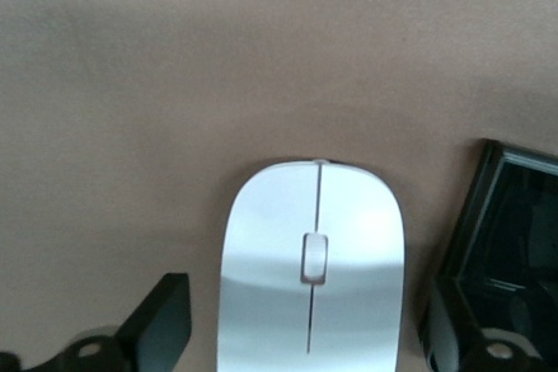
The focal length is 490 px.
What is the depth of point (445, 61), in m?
0.154
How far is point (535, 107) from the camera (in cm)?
15.8
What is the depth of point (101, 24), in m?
0.148
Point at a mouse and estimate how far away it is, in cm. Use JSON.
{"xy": [313, 257], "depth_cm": 14.5}
